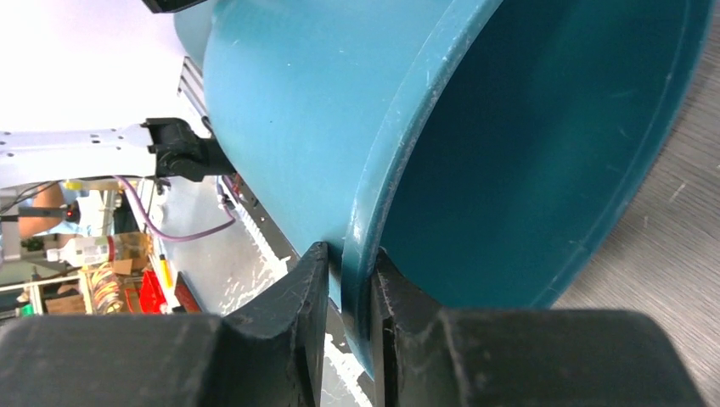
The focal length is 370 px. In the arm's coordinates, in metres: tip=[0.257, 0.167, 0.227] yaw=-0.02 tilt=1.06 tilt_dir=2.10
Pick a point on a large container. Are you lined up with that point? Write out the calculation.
Large container: pixel (443, 127)
Spot straight below the gripper: (493, 228)
Offset right in the picture ≈ -0.028 m
Offset up in the picture ≈ 0.070 m
Picture right, in the arm's axes = (cos(yaw), sin(yaw)) = (cos(-0.02), sin(-0.02)) = (1.000, -0.020)
Picture up, in the arm's axes = (-sin(yaw), cos(yaw)) = (0.020, 1.000)
Move = offset right × picture right + offset up × picture up = -0.028 × (1.000, -0.020) + 0.070 × (0.020, 1.000) = (-0.027, 0.071) m
New position = tip + move = (0.257, 0.167) + (-0.027, 0.071) = (0.230, 0.238) m
Length of the move = √((-0.027)² + 0.071²) = 0.076 m
Lined up (within 0.02 m)? 0.076 ≥ 0.02, so no
